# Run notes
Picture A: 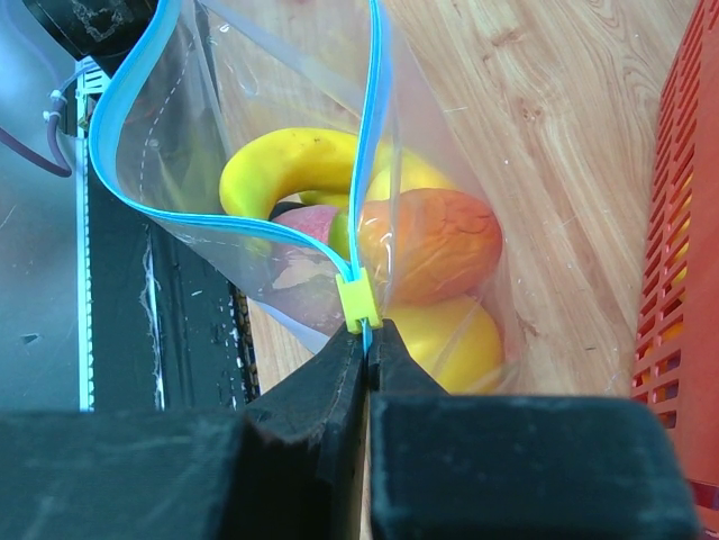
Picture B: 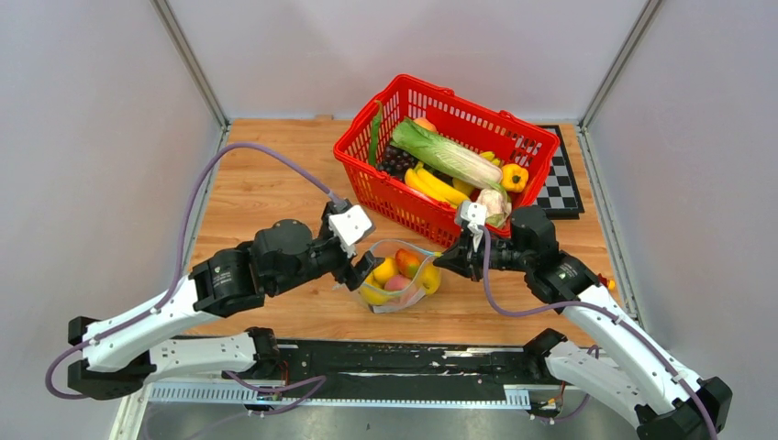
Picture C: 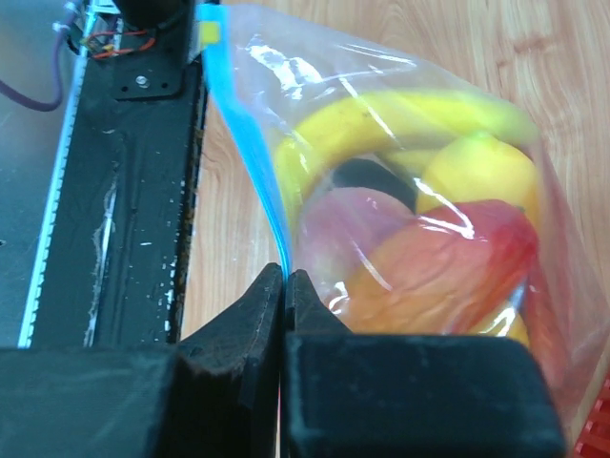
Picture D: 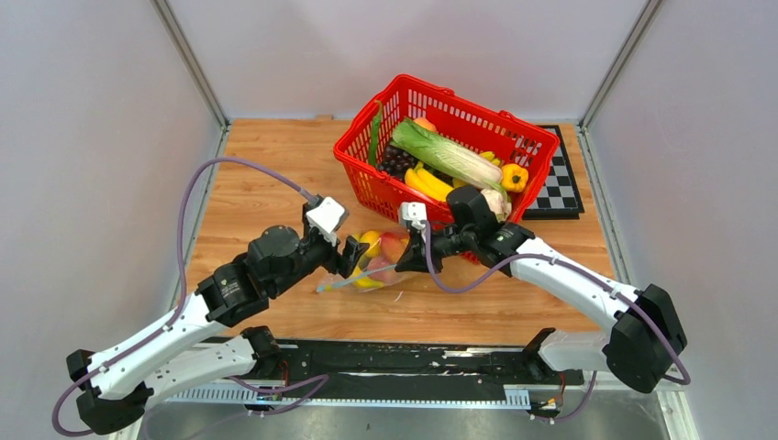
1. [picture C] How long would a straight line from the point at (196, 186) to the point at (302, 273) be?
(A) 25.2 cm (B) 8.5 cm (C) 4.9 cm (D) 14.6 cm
A
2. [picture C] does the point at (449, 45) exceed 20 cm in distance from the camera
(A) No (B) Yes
B
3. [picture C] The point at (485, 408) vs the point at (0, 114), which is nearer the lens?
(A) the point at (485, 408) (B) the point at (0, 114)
A
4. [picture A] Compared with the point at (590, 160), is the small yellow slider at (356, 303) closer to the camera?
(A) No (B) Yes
B
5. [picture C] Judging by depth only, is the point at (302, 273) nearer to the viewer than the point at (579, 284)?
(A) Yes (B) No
A
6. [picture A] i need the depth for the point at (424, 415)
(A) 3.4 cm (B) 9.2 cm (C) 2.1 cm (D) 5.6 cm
A
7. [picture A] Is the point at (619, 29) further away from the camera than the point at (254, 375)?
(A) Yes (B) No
A
